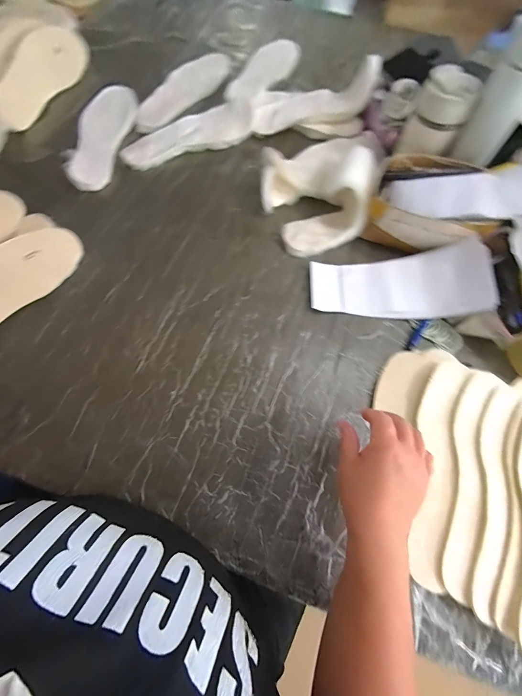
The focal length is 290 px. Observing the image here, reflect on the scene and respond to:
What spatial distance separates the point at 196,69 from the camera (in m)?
0.649

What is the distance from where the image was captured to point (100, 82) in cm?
66.4

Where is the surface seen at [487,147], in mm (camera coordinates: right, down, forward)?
(370, -328, 481)

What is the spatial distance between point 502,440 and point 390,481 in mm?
215

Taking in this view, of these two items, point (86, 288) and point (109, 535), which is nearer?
point (109, 535)

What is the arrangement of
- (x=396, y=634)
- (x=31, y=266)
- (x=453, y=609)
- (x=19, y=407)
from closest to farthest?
(x=396, y=634) → (x=453, y=609) → (x=19, y=407) → (x=31, y=266)

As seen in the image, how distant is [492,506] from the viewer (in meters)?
0.350

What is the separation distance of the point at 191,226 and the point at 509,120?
20.91 inches

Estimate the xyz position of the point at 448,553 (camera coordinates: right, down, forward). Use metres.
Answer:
(0.216, 0.238, 0.340)

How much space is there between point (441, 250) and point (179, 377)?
44.9cm

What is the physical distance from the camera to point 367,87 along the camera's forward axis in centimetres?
57.6

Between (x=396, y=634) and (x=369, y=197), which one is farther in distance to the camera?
(x=369, y=197)

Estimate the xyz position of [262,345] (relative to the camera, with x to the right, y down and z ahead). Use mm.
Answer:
(3, -4, 461)

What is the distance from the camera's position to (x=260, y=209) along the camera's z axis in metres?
0.545

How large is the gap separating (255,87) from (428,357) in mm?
656

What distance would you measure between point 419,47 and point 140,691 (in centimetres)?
97.2

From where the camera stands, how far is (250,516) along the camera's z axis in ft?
1.219

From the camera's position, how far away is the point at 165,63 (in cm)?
71.7

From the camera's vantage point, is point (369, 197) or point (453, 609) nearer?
point (453, 609)

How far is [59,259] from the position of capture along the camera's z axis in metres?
0.479

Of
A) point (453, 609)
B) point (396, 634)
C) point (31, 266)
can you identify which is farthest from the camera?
point (31, 266)

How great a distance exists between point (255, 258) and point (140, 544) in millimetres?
431

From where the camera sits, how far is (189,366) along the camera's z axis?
0.444 metres
